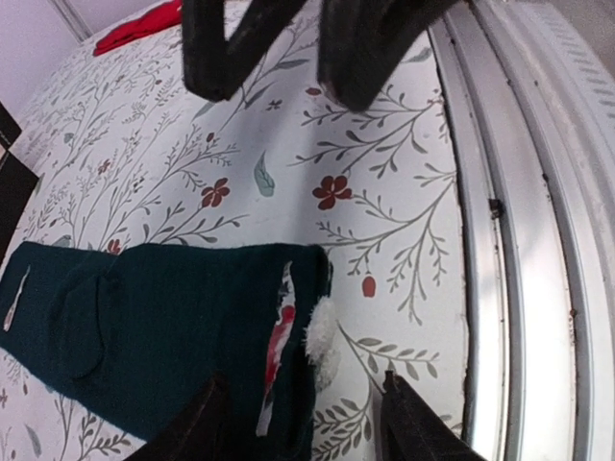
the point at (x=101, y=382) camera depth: 0.116 m
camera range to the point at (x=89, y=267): 0.149 m
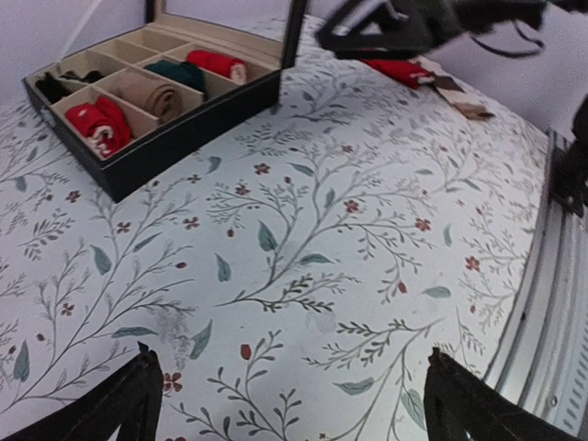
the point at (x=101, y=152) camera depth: 0.281 m
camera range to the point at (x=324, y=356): 0.199 m
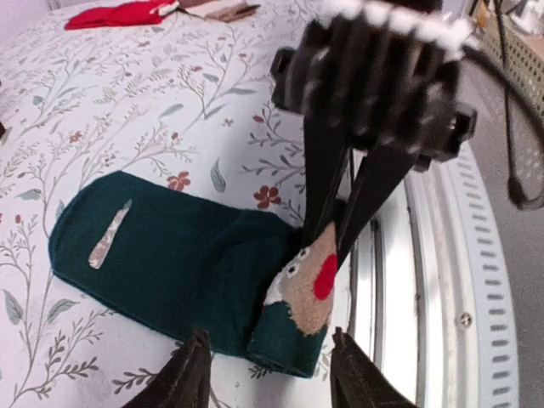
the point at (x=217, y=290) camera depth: 0.148 m
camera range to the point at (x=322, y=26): 0.049 m
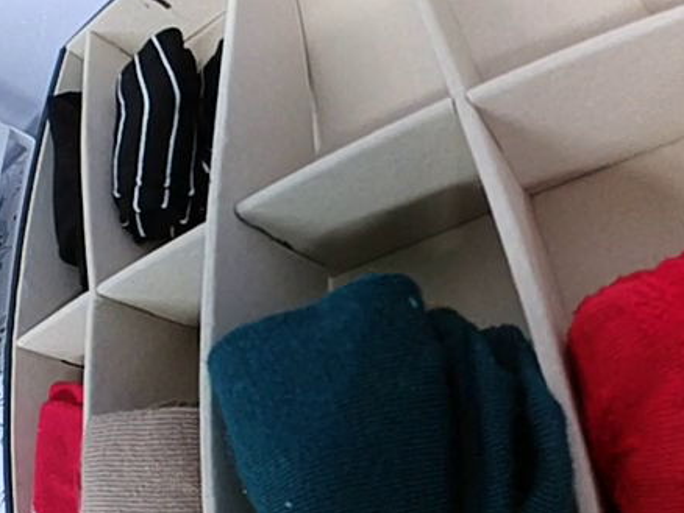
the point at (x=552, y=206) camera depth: 0.127 m
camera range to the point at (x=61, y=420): 0.150 m
